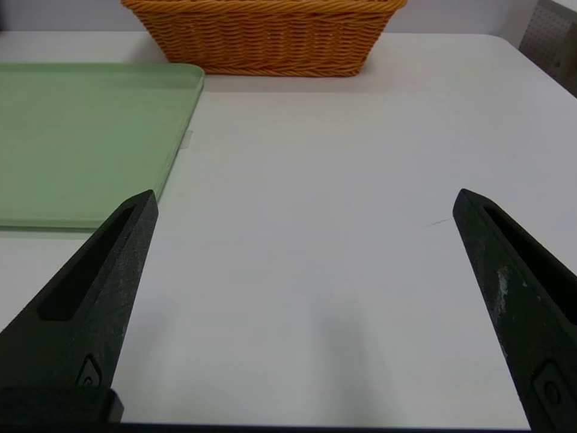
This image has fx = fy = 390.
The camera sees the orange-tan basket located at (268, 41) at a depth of 41.5 centimeters.
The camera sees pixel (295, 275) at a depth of 23.8 centimeters.
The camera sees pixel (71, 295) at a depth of 8.1 centimeters.
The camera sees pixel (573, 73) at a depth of 83.9 centimeters.
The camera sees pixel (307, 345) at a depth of 20.4 centimeters.
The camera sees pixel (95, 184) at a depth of 29.4 centimeters.
